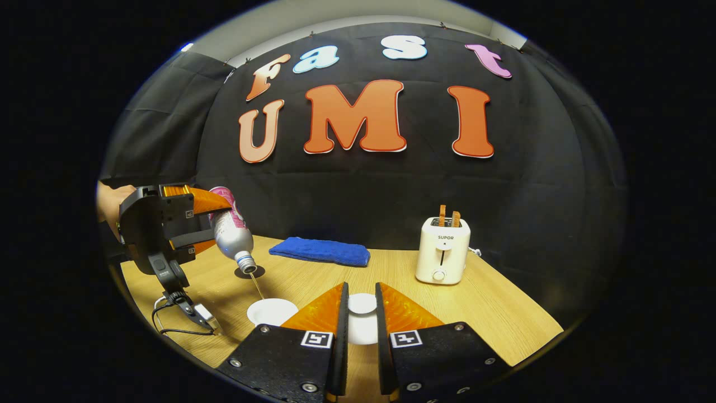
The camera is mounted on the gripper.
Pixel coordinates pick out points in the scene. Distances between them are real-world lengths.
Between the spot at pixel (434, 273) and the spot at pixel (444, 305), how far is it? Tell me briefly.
Close to 9.2 centimeters.

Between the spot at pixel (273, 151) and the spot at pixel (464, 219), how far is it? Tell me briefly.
Close to 81.5 centimeters.

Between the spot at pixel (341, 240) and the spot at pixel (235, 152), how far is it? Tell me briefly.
Close to 74.4 centimeters.

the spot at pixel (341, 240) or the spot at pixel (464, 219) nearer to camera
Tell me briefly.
The spot at pixel (464, 219) is nearer.

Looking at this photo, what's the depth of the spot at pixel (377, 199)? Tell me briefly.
The spot at pixel (377, 199) sits about 61.1 centimeters away.

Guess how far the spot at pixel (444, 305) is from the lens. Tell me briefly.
28.9 centimeters, roughly.

